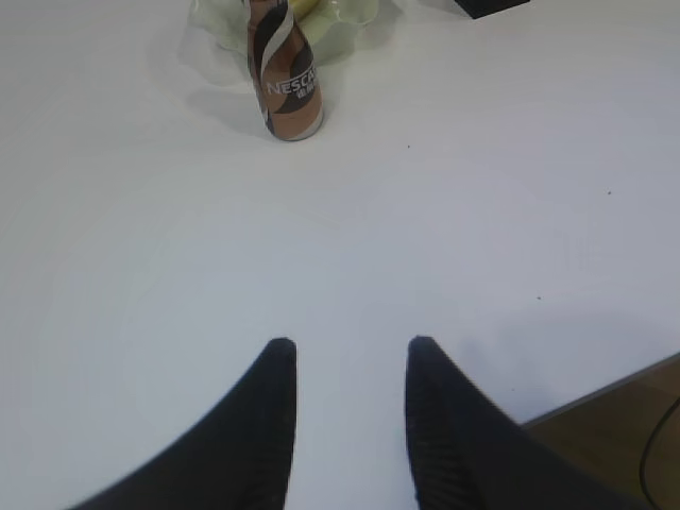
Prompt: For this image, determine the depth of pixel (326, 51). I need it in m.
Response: About 0.566 m

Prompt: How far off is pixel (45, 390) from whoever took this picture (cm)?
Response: About 37.3 cm

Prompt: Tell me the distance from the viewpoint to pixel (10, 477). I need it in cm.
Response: About 33.9 cm

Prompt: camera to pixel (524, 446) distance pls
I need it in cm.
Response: About 7.6 cm

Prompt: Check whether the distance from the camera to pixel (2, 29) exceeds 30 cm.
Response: Yep

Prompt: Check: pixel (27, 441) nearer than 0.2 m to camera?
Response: Nope

